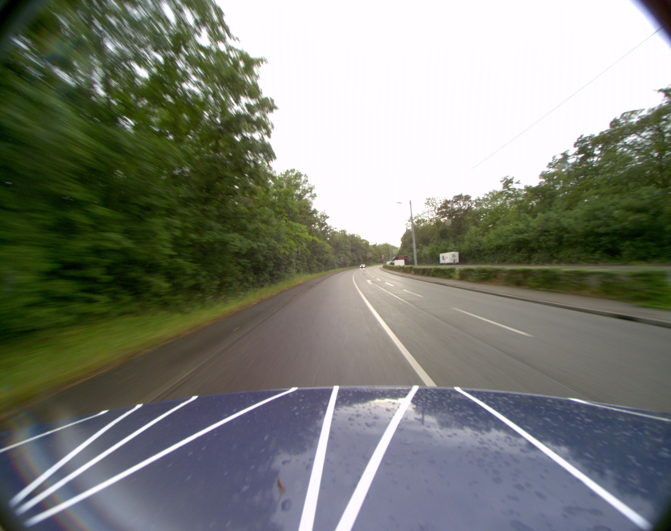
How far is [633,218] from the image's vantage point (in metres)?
18.9

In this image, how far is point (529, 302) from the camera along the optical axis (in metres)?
8.54

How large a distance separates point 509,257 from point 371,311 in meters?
38.1

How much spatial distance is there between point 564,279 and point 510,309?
2.88 metres

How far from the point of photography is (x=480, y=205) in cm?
6990

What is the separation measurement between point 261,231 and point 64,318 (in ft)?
32.0

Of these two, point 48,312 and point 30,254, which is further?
point 48,312

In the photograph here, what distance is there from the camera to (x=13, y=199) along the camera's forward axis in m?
5.18

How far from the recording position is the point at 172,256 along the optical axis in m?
8.56

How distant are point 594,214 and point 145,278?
117ft

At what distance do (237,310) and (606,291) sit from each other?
1223 centimetres

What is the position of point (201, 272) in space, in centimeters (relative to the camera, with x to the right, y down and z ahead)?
(-629, 18, 1093)

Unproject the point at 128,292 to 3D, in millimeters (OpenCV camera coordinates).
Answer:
(-6765, 791, 7658)

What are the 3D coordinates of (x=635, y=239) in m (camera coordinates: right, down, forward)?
(25.15, -2.41, 19.81)

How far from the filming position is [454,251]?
5338 centimetres

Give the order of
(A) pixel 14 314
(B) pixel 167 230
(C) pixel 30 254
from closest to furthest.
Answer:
(A) pixel 14 314
(C) pixel 30 254
(B) pixel 167 230

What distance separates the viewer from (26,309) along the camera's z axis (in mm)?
4091

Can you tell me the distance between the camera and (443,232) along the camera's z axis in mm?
68365

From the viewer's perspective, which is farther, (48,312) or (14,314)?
(48,312)

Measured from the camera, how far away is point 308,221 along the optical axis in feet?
119

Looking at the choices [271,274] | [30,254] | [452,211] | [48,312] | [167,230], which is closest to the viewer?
[30,254]

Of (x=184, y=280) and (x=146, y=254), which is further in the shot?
(x=184, y=280)

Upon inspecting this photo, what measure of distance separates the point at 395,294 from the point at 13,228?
12.6 metres
